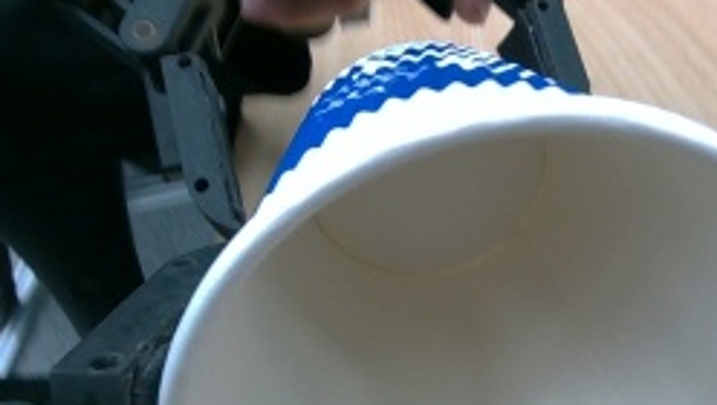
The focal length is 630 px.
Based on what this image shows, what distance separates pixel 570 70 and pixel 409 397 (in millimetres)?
90

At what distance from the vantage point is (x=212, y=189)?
0.446 ft

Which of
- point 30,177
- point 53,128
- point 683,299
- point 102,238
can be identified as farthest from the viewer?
point 102,238

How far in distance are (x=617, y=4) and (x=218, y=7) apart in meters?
0.29

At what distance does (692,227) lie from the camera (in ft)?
0.25

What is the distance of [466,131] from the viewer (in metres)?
0.05

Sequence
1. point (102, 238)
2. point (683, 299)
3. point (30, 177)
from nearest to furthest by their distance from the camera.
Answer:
point (683, 299), point (30, 177), point (102, 238)

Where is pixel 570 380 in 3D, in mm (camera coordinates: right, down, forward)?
(34, 28, 95)

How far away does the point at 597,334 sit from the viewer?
0.10m

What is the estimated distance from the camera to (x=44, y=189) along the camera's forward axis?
0.40 meters

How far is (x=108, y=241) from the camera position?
0.45 m

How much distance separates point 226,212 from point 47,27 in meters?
0.21

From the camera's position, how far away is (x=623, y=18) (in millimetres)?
357

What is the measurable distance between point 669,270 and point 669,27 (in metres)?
0.30

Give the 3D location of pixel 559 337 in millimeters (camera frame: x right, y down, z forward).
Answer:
(34, 23, 101)

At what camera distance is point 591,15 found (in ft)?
1.21

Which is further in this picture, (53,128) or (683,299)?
(53,128)

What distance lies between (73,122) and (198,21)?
218 mm

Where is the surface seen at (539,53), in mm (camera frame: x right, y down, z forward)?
(44, -36, 152)

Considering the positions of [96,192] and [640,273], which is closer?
[640,273]

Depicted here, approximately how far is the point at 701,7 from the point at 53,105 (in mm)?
352

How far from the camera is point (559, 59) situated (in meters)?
0.15
